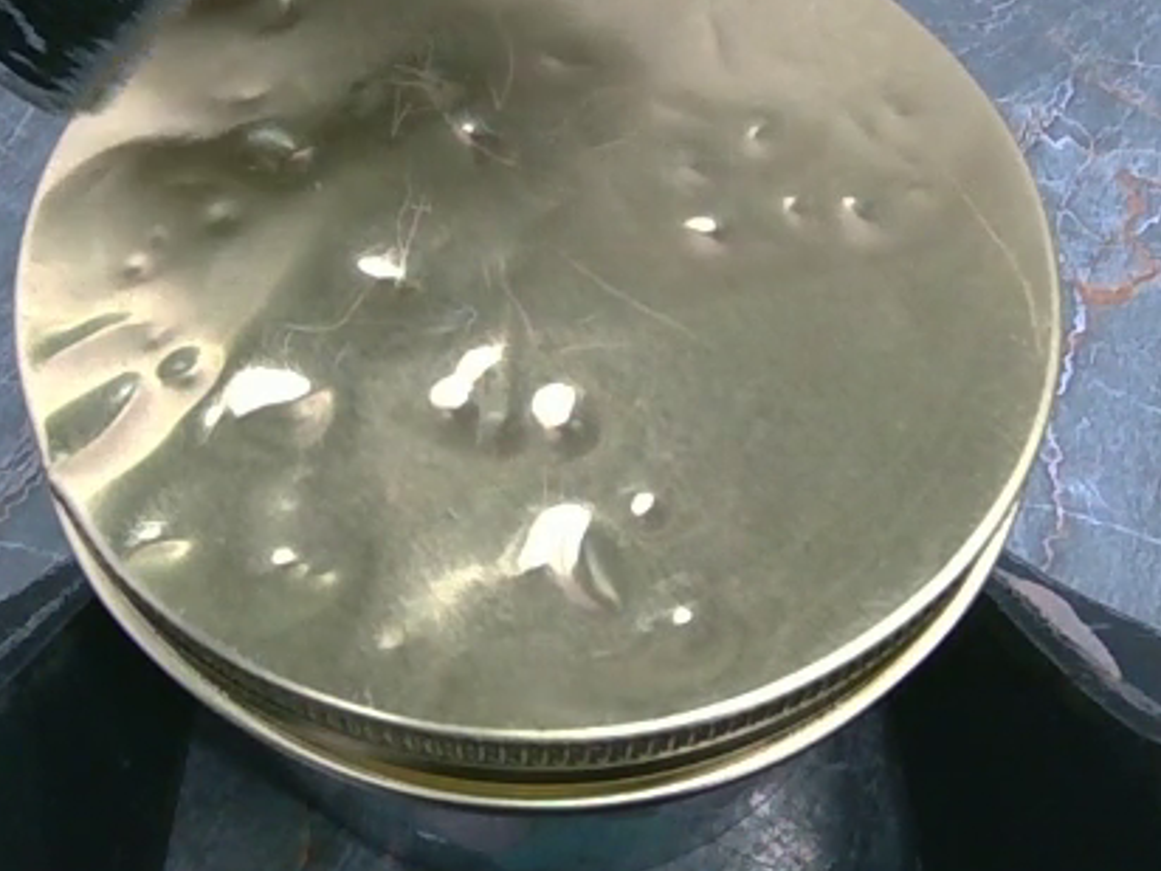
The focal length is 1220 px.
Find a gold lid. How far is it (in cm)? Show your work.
Location: (545, 317)
Opposite edges: (18, 329), (1058, 329)
Span in pixels = 1058 - 18 = 1040 px
Real span ≈ 7.7 cm
Depth = focal length * real span / span in pixels = 1220 * 7.7 / 1040 = 9.0 cm
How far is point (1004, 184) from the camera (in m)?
0.097
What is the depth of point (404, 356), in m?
0.088
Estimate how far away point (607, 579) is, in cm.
8.0
